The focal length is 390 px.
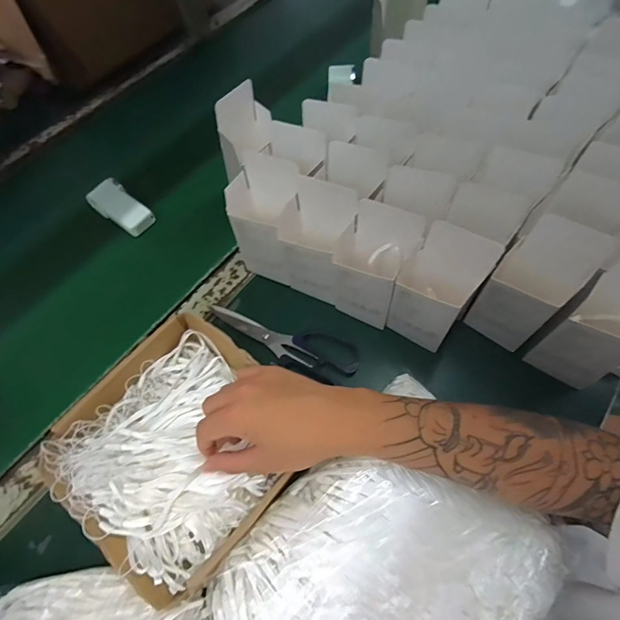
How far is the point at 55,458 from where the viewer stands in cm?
36.2

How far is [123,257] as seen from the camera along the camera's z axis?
23.25 inches

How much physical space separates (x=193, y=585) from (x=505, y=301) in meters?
0.358

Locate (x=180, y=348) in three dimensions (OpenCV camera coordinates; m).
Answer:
(-0.143, 0.043, 0.434)

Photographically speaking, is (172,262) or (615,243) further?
(172,262)

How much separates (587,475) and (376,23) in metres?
0.622

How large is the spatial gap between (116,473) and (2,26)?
75.8 cm

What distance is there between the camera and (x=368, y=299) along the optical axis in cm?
40.8

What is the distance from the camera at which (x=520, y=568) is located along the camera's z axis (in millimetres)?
315

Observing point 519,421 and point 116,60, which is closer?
point 519,421

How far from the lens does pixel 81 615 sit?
32.2 centimetres

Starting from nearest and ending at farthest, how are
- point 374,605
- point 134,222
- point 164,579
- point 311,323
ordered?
point 374,605
point 164,579
point 311,323
point 134,222

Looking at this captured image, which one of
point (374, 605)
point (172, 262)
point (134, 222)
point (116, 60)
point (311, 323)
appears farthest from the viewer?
point (116, 60)

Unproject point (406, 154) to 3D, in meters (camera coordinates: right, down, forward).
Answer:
(0.095, -0.154, 0.389)

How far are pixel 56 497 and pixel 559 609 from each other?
0.438m

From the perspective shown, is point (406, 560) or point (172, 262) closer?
point (406, 560)

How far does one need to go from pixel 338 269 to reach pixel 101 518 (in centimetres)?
30.8

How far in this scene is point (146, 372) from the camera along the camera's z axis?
0.419 m

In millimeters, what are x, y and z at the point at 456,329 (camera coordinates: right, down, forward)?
(170, 22, 455)

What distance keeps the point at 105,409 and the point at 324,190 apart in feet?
0.999

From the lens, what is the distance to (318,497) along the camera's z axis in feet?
1.068

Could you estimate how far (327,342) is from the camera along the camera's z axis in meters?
0.439

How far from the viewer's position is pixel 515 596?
0.305 meters
